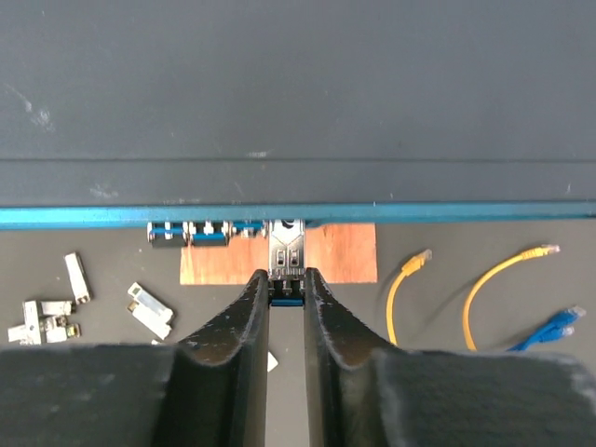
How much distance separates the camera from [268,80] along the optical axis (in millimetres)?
130

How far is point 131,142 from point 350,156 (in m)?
0.075

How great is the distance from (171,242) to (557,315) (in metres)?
0.482

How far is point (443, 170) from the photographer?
0.134 metres

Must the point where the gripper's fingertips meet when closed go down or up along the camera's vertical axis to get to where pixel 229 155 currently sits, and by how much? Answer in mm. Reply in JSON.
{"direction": "up", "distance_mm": 44}

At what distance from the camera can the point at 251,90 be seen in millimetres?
129

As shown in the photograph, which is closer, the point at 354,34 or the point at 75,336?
the point at 354,34

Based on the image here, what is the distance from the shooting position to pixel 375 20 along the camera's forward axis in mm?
137

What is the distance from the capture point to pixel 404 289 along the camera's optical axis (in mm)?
429

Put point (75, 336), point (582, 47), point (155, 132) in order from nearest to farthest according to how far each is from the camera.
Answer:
point (155, 132) < point (582, 47) < point (75, 336)

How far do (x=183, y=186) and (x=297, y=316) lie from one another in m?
0.316

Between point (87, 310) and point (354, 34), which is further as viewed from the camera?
point (87, 310)

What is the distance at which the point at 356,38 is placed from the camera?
13.6 centimetres

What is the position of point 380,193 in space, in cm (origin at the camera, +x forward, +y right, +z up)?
(13.1, 2.9, 1.2)

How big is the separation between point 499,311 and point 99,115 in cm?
46.1

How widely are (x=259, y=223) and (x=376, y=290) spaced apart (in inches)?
12.64

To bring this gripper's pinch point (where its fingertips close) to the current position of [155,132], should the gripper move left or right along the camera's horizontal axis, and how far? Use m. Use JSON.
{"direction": "left", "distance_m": 0.045}

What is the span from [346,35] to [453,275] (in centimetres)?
36.9

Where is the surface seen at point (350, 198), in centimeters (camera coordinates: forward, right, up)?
(12.9, 1.9, 1.0)

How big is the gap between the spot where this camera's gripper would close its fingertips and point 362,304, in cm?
29.3

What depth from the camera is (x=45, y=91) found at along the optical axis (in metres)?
0.120

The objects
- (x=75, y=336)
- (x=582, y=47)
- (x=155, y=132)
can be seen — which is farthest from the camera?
(x=75, y=336)

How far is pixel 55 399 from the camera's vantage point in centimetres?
3.1

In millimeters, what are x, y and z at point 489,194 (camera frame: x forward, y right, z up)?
(136, 72, 12)

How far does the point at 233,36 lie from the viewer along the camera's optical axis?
130 mm

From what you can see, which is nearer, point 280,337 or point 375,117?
point 375,117

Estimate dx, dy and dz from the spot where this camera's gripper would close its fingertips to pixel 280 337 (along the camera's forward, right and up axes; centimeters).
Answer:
(26.0, -1.6, -10.4)
